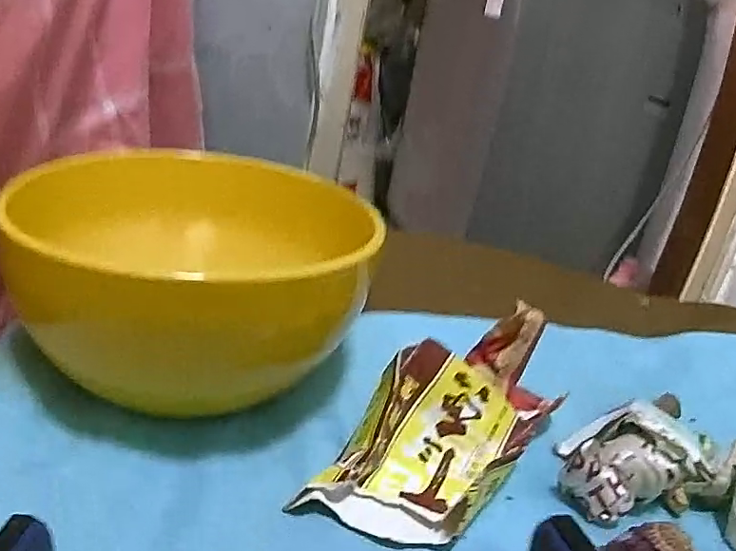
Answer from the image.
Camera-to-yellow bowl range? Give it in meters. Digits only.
0.142

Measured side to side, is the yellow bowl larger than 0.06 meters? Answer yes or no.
yes

